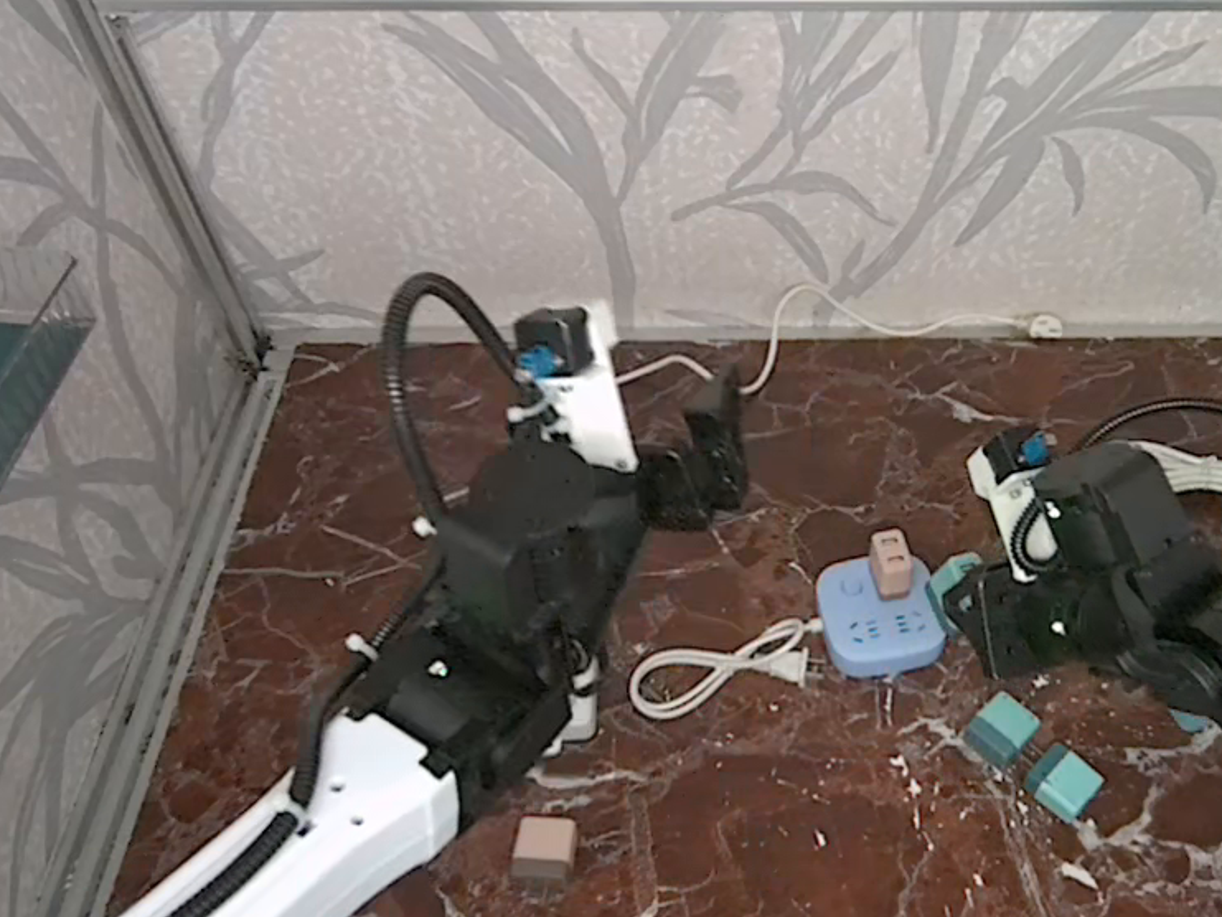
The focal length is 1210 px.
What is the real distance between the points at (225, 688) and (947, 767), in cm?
59.0
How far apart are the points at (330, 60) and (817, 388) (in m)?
0.531
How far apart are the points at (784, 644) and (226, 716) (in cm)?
45.5
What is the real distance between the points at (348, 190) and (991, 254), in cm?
63.0
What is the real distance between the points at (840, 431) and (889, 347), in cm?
12.8
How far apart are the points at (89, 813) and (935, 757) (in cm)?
68.0
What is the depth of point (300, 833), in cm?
49.2
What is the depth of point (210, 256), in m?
1.171
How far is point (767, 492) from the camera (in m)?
1.129
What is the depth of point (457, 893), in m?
0.888
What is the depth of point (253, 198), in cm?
115.4
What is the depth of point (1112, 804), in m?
0.930
